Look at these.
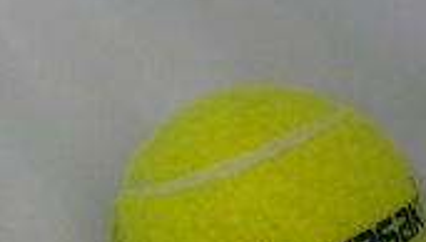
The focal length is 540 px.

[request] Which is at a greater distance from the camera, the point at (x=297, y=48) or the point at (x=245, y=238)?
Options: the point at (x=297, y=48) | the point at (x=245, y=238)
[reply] the point at (x=297, y=48)
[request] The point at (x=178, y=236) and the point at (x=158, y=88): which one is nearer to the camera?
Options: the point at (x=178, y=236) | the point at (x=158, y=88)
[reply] the point at (x=178, y=236)
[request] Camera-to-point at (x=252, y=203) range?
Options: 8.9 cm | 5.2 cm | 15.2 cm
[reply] 8.9 cm
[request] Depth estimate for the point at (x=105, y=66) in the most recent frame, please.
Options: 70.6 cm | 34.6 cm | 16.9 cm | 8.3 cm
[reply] 16.9 cm
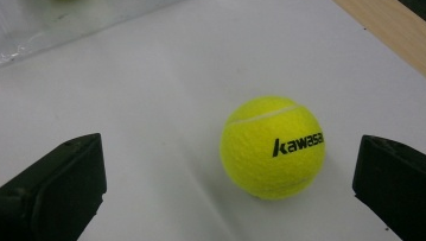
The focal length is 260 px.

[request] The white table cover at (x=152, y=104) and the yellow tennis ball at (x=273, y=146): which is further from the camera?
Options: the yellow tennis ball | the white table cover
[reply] the white table cover
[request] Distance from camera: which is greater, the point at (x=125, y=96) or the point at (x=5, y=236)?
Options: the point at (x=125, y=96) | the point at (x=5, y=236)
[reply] the point at (x=125, y=96)
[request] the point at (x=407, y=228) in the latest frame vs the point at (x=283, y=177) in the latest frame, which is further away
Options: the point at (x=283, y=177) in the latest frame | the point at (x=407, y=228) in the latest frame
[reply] the point at (x=283, y=177) in the latest frame
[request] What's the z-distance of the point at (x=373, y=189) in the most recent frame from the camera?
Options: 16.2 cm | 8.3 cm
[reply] 8.3 cm
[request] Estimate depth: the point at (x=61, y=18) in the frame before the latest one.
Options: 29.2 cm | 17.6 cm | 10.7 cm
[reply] 17.6 cm
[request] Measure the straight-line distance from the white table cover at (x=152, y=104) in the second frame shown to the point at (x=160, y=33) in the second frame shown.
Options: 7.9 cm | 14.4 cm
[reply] 7.9 cm
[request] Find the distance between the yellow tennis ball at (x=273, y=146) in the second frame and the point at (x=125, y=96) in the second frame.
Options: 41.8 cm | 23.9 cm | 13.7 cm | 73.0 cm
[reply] 13.7 cm
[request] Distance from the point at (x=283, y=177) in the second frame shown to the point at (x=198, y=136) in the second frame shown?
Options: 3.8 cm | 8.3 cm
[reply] 8.3 cm
